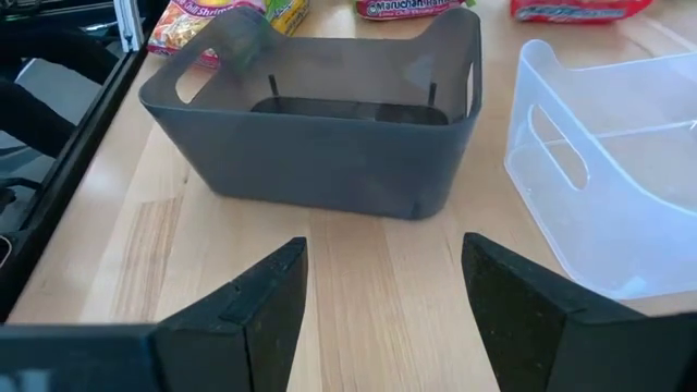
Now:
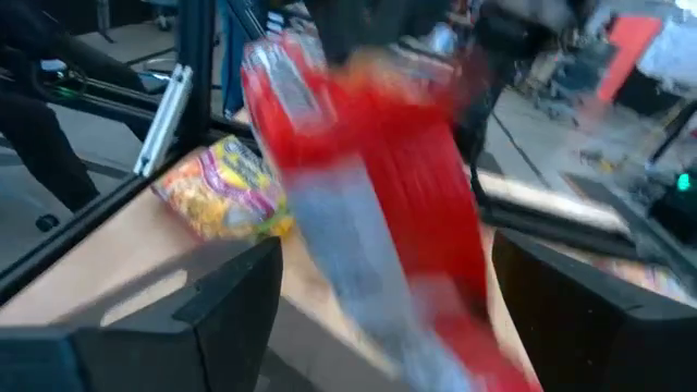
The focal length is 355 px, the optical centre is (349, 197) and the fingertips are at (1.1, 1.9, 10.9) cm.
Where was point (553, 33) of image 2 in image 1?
out of view
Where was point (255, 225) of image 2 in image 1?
[254, 28]
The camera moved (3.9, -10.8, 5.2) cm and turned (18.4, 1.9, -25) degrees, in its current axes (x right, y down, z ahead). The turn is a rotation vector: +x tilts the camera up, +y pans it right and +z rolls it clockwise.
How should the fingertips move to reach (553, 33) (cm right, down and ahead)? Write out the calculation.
Match in image 1: out of view, so can't triangulate
Depth by eye ≈ 19.2 cm
Right of the camera ≈ 11.2 cm
Down from the camera ≈ -9.0 cm
Offset = (right, down, depth) - fingertips = (11.2, -9.0, 19.2) - (1.1, 1.9, 10.9) = (10.1, -10.9, 8.3) cm
Would the fingertips close on that exact spot? no
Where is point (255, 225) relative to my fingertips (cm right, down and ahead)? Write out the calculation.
Match in image 1: (254, 28)
Lens distortion: small
With the camera's turn undone = (254, 28) rotated by (-18.4, -1.9, 25) degrees = (302, 126)
Parallax in y = 126 - 225 = -99 px
Pixels from centre = 126 - 197 = -71 px
Depth = (focal length × move down - pixels from centre × move ahead) / parallax = (355 × (-10.8) - (-71) × 5.2) / (-99) = (-3834 - (-369.2)) / (-99) = -3464.8 / (-99) = 35.0 cm
Right of the camera = (x - centre x) × depth / focal length = (255 - 349) × 35.0 / 355 = -9.3 cm
Down from the camera = (y - centre y) × depth / focal length = (225 - 197) × 35.0 / 355 = 2.8 cm
Offset = (right, down, depth) - fingertips = (-9.3, 2.8, 35.0) - (1.1, 1.9, 10.9) = (-10.4, 0.9, 24.1) cm
Would the fingertips close on that exact spot? no
